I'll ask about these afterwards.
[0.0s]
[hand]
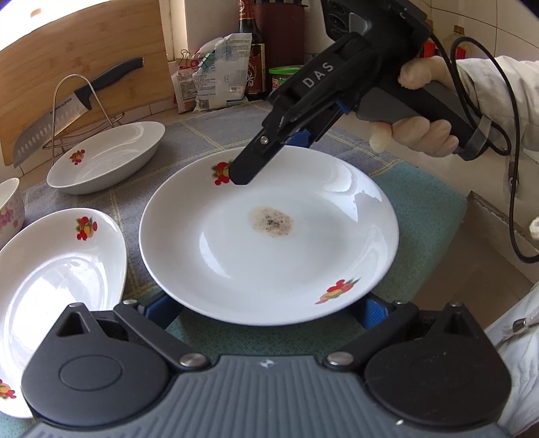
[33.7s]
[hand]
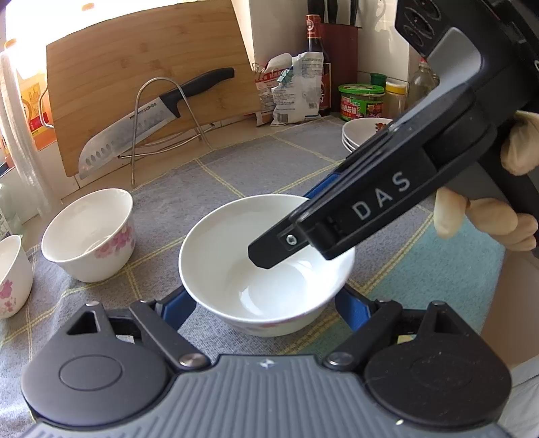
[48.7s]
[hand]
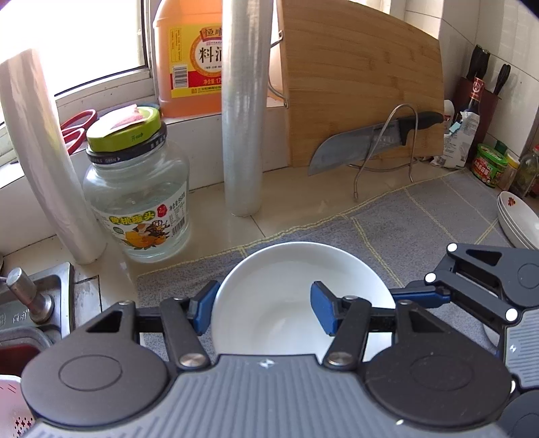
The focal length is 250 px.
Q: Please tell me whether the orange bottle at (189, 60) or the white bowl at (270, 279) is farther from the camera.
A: The orange bottle, it's more distant.
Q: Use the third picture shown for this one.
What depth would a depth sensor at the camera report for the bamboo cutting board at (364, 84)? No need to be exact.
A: Looks like 30 centimeters.
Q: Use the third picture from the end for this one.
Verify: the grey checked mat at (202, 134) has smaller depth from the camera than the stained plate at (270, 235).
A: No.
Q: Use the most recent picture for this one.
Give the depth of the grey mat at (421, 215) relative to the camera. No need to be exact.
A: Close to 34 centimeters.
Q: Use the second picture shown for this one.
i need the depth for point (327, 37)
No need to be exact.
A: Approximately 44 centimeters.
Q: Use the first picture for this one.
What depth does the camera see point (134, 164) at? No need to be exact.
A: Roughly 24 centimeters from the viewpoint.
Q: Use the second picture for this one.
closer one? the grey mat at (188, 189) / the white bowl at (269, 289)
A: The nearer one is the white bowl.
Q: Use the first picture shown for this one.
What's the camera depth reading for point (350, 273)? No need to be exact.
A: The depth is 15 centimeters.
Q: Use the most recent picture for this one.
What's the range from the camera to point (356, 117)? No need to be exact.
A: I'd estimate 31 centimeters.
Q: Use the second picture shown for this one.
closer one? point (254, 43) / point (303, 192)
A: Closer: point (303, 192)
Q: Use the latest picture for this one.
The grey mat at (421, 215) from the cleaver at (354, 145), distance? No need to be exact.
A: I get 16 centimeters.
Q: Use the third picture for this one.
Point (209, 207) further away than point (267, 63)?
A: Yes.
